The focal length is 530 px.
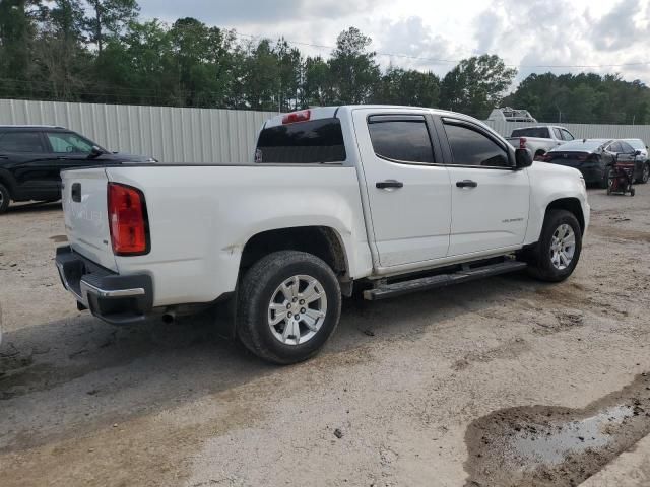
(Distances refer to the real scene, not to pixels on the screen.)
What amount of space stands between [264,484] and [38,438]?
138cm

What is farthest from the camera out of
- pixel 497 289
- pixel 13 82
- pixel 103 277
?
pixel 13 82

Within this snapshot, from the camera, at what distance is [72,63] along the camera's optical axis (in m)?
41.5

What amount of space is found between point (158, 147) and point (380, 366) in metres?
14.7

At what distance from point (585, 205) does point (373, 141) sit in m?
3.36

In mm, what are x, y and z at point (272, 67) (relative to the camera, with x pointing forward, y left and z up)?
(53281, 5219, 17581)

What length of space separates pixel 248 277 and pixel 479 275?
2430mm

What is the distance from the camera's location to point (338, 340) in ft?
14.6

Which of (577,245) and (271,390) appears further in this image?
(577,245)

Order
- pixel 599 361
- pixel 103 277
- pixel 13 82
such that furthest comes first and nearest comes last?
pixel 13 82 > pixel 599 361 > pixel 103 277

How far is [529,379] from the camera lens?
3.71 metres

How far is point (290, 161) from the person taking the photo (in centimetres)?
490

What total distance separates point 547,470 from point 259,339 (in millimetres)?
1918

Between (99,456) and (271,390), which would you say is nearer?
(99,456)

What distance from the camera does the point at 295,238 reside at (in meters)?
4.15

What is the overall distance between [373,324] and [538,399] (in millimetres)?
1718

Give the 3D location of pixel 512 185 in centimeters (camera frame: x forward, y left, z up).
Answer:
(532, -187, 58)

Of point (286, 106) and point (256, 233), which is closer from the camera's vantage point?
point (256, 233)

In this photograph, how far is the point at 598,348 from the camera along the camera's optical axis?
426 centimetres

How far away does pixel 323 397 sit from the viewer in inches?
136

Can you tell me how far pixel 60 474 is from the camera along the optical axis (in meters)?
2.67

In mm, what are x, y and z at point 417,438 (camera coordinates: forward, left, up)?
(2996, -521, -1097)

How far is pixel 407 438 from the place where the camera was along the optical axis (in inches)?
118
